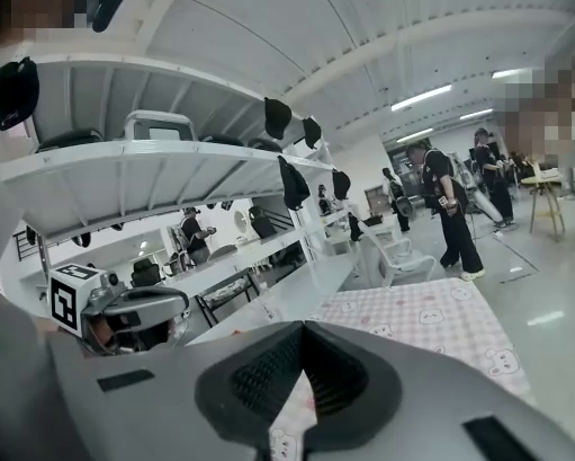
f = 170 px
### Out of pixel column 385, row 207 and pixel column 389, row 114, which one is the farther away?
pixel column 385, row 207

### Which has the lower depth value, pixel column 214, row 180 or pixel column 370, row 293?
pixel column 370, row 293

### What's the camera's distance to pixel column 369, row 121?
320.6 centimetres

### distance from camera to pixel column 255, row 168?
94.1 centimetres

### Roughly how far is pixel column 170, row 322 from pixel column 385, row 207 in the actual scene?
516.9 centimetres

### I need to know: is pixel column 170, row 322 over 33 centimetres from the camera?
nope

